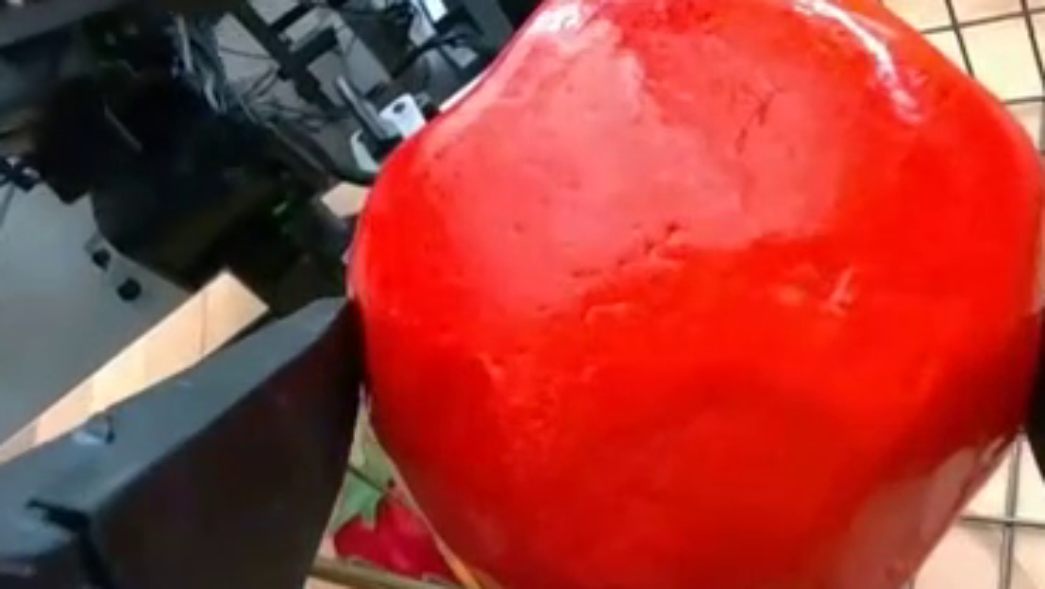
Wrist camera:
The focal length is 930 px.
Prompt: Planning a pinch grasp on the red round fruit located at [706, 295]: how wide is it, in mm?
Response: It's about 68 mm across.

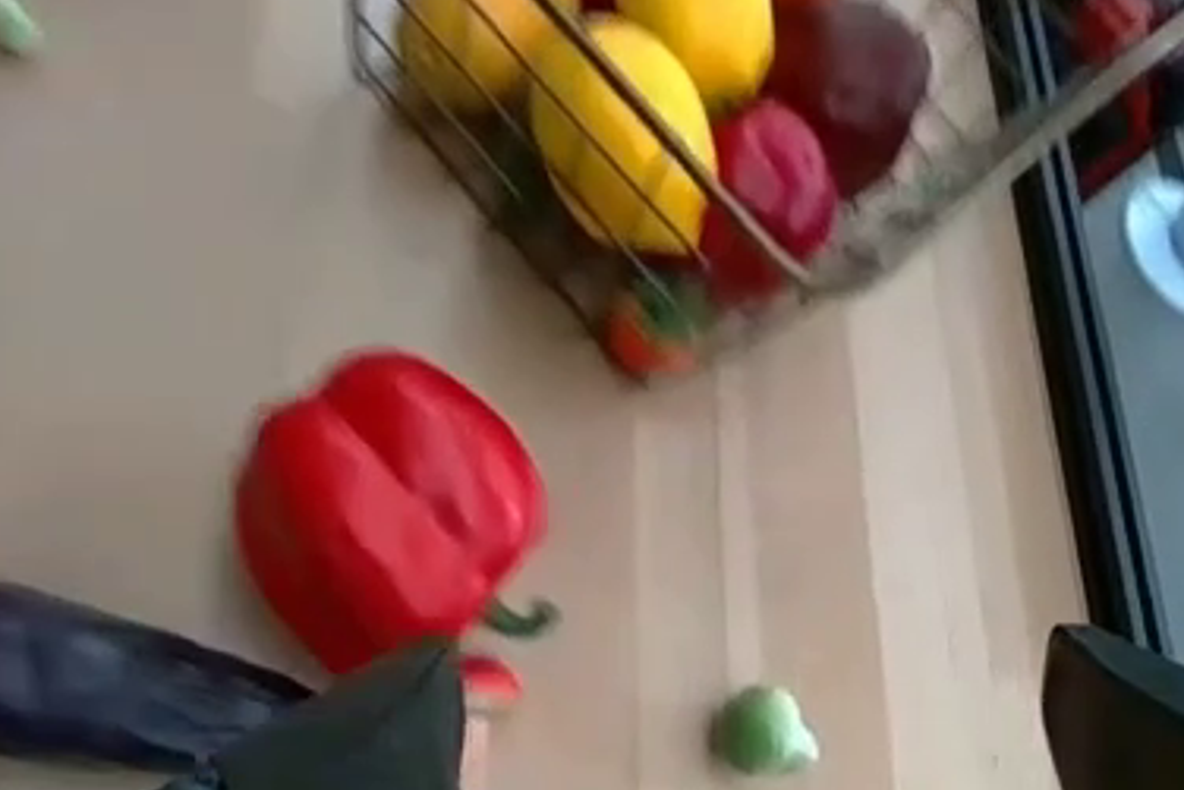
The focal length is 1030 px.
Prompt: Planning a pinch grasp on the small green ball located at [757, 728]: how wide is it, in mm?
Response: It's about 33 mm across.

